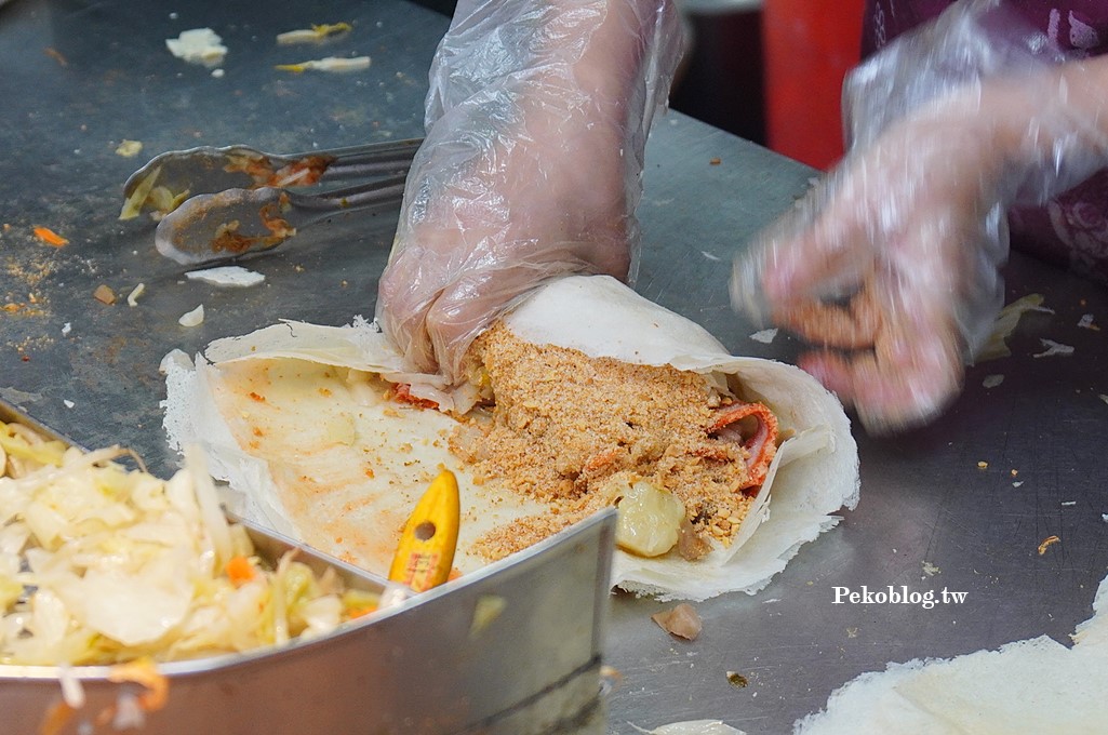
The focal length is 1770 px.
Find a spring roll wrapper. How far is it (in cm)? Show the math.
Position in the image: (396, 448)
Opposite edges: (169, 415), (855, 459)
Apparent size = sqrt((855 - 169)^2 + (459 - 415)^2) = 687 px
Physical size ≈ 28.6 cm
Depth = focal length * physical size / apparent size = 1770 * 28.6 / 687 = 73.7 cm
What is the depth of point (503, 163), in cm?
78.4
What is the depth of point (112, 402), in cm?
75.7
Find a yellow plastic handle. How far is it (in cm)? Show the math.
Position in the image: (429, 536)
Opposite edges: (412, 589), (451, 472)
Apparent size = sqrt((451 - 412)^2 + (589 - 472)^2) = 123 px
Physical size ≈ 3.8 cm
Depth = focal length * physical size / apparent size = 1770 * 3.8 / 123 = 54.7 cm
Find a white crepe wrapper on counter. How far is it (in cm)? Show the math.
Position in the image: (589, 332)
Opposite edges: (163, 364), (855, 459)
Apparent size = sqrt((855 - 163)^2 + (459 - 364)^2) = 698 px
Physical size ≈ 28.8 cm
Depth = focal length * physical size / apparent size = 1770 * 28.8 / 698 = 73.0 cm
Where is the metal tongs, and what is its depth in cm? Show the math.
Position in the image: (259, 194)
Opposite edges: (120, 214), (405, 172)
Apparent size = sqrt((405 - 120)^2 + (214 - 172)^2) = 288 px
Physical size ≈ 14.0 cm
Depth = focal length * physical size / apparent size = 1770 * 14.0 / 288 = 86.0 cm
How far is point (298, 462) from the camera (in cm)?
73.3
